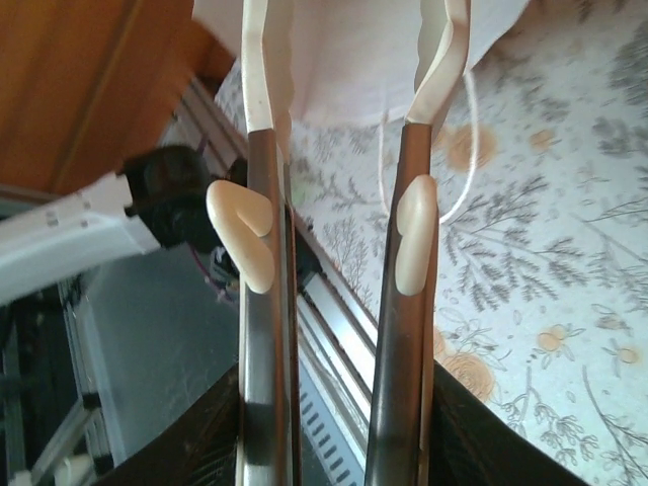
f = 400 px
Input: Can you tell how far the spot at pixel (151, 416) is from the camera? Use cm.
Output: approx. 55.4 cm
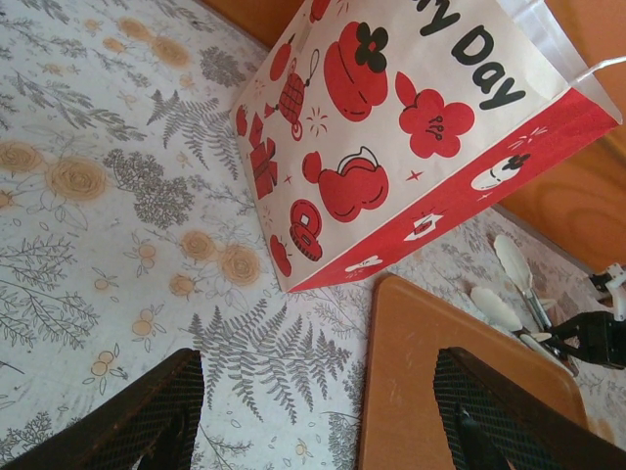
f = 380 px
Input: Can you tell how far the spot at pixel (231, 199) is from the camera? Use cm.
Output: approx. 37.1 cm
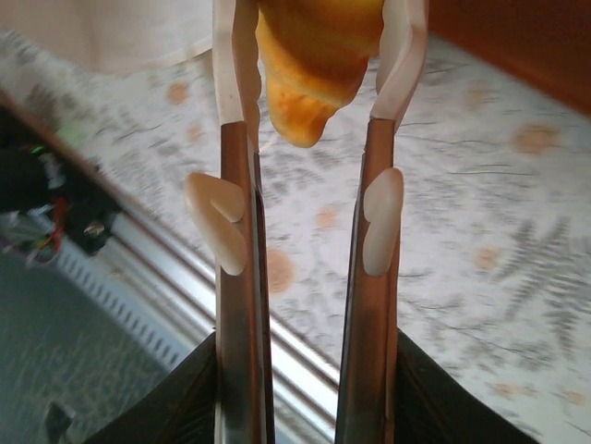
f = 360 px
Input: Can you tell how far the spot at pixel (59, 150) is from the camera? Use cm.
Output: approx. 37.4 cm
